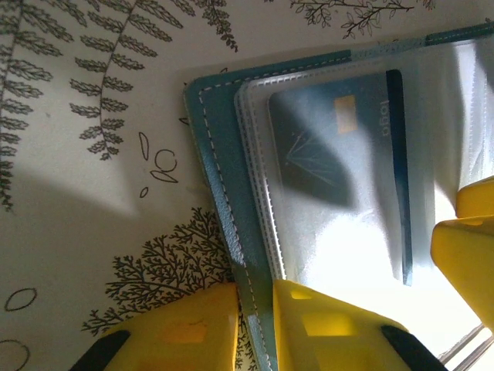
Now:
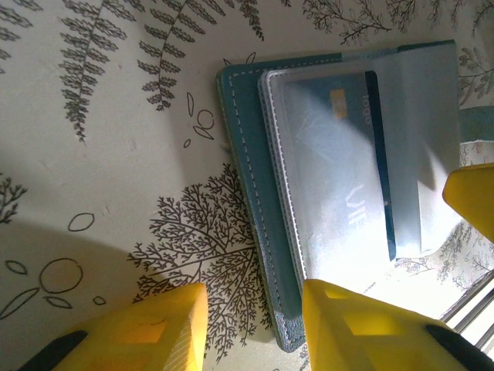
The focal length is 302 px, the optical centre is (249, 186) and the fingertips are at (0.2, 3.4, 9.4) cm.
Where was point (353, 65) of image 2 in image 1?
[369, 64]
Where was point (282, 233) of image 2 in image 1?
[267, 271]
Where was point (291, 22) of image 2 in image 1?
[275, 21]
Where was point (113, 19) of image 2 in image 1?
[31, 58]
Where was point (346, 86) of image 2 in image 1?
[358, 91]
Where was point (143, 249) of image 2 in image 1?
[100, 316]
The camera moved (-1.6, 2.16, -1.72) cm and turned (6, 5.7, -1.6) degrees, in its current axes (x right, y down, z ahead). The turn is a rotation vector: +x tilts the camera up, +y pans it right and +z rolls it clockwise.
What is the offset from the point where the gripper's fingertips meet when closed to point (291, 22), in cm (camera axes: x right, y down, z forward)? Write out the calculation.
In image 1: (275, 21)
Lens distortion: small
Corrected for the turn = (275, 21) rotated by (-6, -5.7, 1.6) degrees = (248, 61)
Parallax in x = 248 − 291 = -43 px
Pixels from centre = 248 − 249 = -1 px
Depth = (focal length × move right − pixels from centre × move ahead) / parallax = (302 × (-1.6) − (-1) × (-1.72)) / (-43) = (-483.2 − 1.72) / (-43) = -484.92 / (-43) = 11.3 cm
Right of the camera = (x − centre x) × depth / focal length = (291 − 249) × 11.3 / 302 = 1.6 cm
Down from the camera = (y − centre y) × depth / focal length = (22 − 186) × 11.3 / 302 = -6.1 cm
From the fingertips = (right, down, depth) − fingertips = (1.6, -6.1, 11.3) − (0.2, 3.4, 9.4) = (1.4, -9.5, 1.9) cm
Between the fingers? no
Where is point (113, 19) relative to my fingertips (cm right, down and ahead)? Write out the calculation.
In image 1: (31, 58)
Lens distortion: small
Corrected for the turn = (31, 58) rotated by (-6, -5.7, 1.6) degrees = (-4, 79)
Parallax in x = -4 − 113 = -117 px
Pixels from centre = -4 − 249 = -253 px
Depth = (focal length × move right − pixels from centre × move ahead) / parallax = (302 × (-1.6) − (-253) × (-1.72)) / (-117) = (-483.2 − 435.16) / (-117) = -918.36 / (-117) = 7.8 cm
Right of the camera = (x − centre x) × depth / focal length = (113 − 249) × 7.8 / 302 = -3.5 cm
Down from the camera = (y − centre y) × depth / focal length = (19 − 186) × 7.8 / 302 = -4.3 cm
From the fingertips = (right, down, depth) − fingertips = (-3.5, -4.3, 7.8) − (0.2, 3.4, 9.4) = (-3.7, -7.7, -1.6) cm
Between the fingers? no
